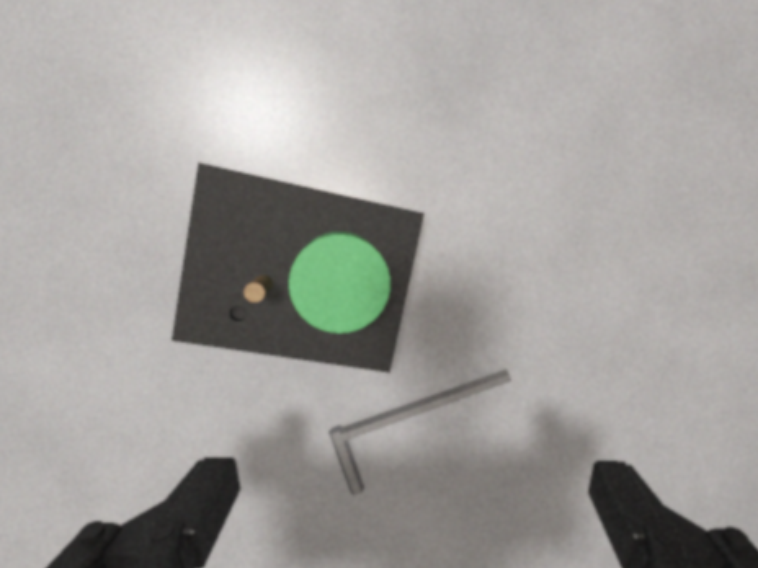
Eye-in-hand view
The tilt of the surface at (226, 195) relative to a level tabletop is 0 deg.
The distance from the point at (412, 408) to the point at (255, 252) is 93 mm.
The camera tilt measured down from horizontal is 79 deg.
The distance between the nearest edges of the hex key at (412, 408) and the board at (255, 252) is 21 mm.
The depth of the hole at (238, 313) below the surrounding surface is 4 mm.
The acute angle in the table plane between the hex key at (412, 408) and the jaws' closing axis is 17 deg.
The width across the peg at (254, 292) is 6 mm.
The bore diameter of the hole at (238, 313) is 6 mm.
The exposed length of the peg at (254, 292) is 19 mm.
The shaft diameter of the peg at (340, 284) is 33 mm.
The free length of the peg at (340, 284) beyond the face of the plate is 23 mm.
